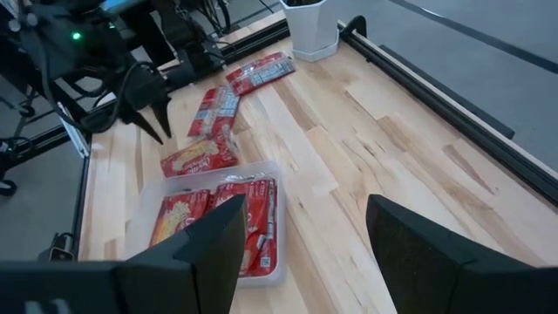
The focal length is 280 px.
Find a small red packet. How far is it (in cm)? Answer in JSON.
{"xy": [218, 109], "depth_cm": 68.3}
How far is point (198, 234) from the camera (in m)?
0.07
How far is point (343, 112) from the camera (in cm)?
58.4
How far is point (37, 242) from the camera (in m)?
1.94
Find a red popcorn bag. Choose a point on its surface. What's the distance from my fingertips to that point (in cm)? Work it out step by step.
Where the fingertips would meet: pixel (308, 206), depth: about 10.9 cm
Red popcorn bag: pixel (270, 68), depth: about 73.7 cm
Forward = object depth - fingertip depth = 73.7 - 10.9 = 62.8 cm
Right of the fingertips: about -3.6 cm
Down from the fingertips: about -25.4 cm
Straight-line distance = sqrt(forward^2 + right^2 + down^2) = sqrt(62.8^2 + (-3.6)^2 + (-25.4)^2) = 67.8 cm
